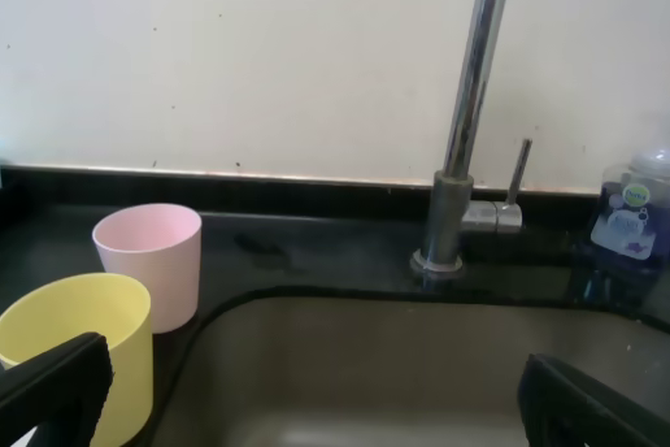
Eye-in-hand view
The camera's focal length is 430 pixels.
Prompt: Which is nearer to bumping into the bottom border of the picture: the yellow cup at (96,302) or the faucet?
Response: the yellow cup

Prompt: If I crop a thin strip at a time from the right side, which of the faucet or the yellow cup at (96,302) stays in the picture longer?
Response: the yellow cup

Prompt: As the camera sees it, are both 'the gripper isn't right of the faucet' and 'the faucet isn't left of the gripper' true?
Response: yes

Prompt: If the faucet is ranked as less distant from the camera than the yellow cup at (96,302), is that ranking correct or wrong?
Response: wrong

